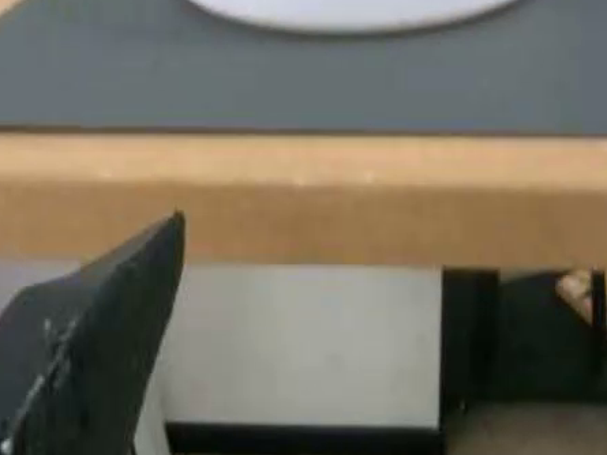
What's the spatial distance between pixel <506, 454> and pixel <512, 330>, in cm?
20 centimeters
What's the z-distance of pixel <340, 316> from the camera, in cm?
109 centimeters
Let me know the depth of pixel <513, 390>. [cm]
116 centimeters
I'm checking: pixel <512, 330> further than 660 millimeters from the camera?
yep
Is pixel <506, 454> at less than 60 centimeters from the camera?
nope
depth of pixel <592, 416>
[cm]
117 centimeters
